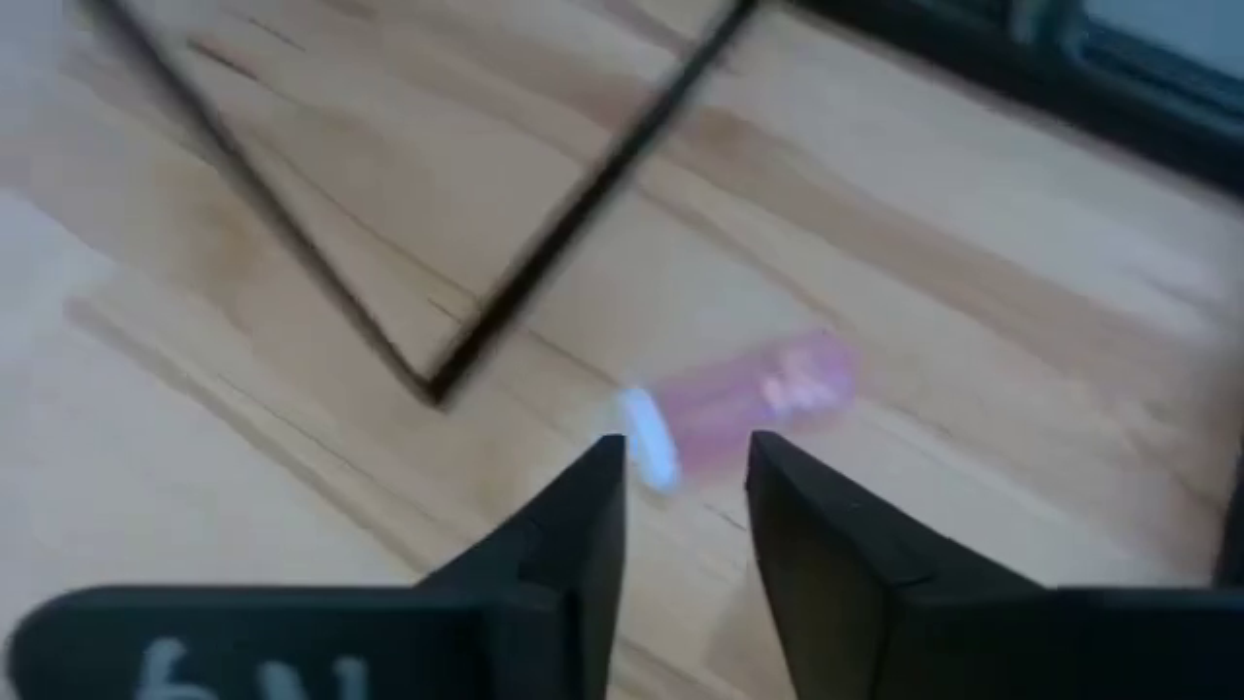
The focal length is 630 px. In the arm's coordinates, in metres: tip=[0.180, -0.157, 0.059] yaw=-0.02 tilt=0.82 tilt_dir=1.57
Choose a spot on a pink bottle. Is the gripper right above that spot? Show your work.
Pink bottle: at (749, 397)
Spot straight below the gripper: (674, 532)
Gap right in the picture ≈ 0.023 m
Gap up in the picture ≈ 0.037 m
Picture right, in the arm's axes = (cos(yaw), sin(yaw)) = (cos(-0.02), sin(-0.02)) = (1.000, -0.020)
Picture up, in the arm's axes = (-sin(yaw), cos(yaw)) = (0.020, 1.000)
Move = gap right × picture right + gap up × picture up = 0.023 × (1.000, -0.020) + 0.037 × (0.020, 1.000) = (0.024, 0.037) m
Target = tip + move = (0.180, -0.157) + (0.024, 0.037) = (0.204, -0.120) m
Distance to move = √(0.024² + 0.037²) = 0.044 m
Lined up (within 0.02 m)? 0.044 ≥ 0.02, so no
